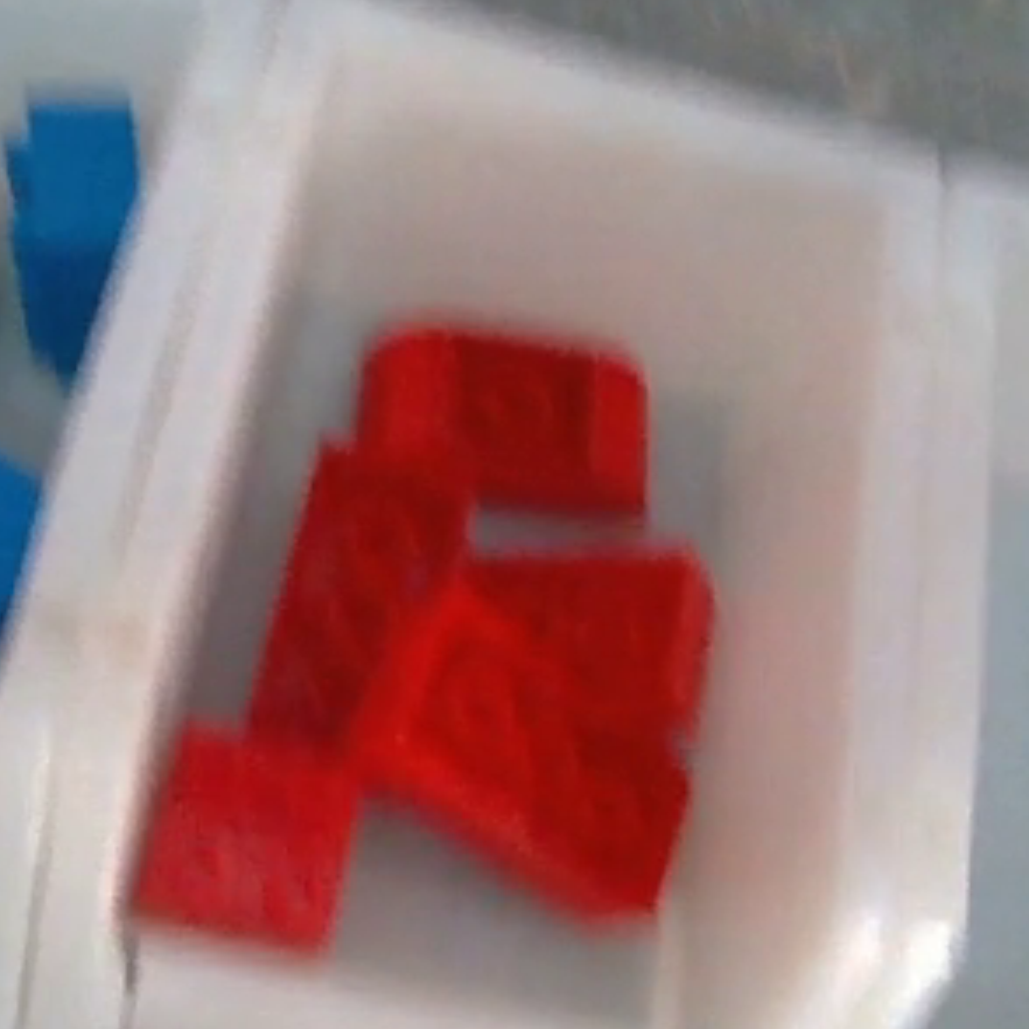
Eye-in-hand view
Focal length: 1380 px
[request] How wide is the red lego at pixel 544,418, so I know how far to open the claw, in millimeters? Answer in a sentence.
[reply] A grasp on the red lego at pixel 544,418 requires a jaw opening of about 36 millimeters.
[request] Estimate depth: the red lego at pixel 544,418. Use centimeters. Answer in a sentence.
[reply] Seen from the camera, the red lego at pixel 544,418 lies at a depth of 27.5 centimeters.
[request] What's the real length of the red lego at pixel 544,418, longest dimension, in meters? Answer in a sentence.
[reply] The longest visible dimension of the red lego at pixel 544,418 is 0.058 meters.
